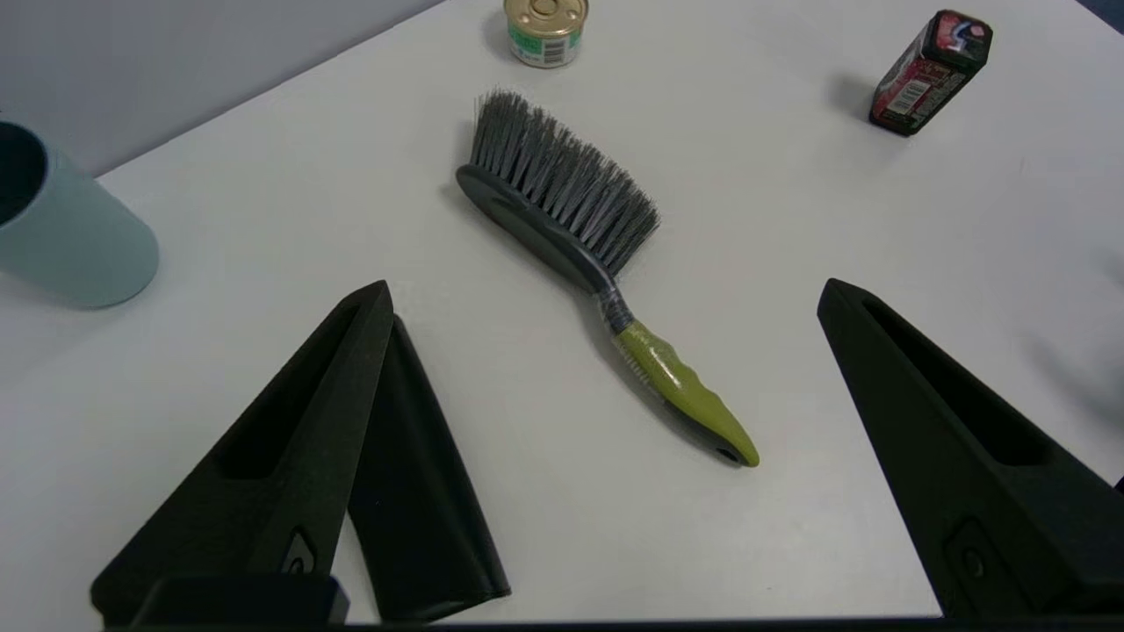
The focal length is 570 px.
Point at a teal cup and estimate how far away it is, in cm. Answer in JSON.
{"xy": [70, 238], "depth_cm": 31.5}
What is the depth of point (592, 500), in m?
0.348
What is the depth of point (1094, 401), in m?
0.381
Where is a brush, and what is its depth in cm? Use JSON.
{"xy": [570, 219], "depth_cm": 37.6}
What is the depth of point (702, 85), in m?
0.467
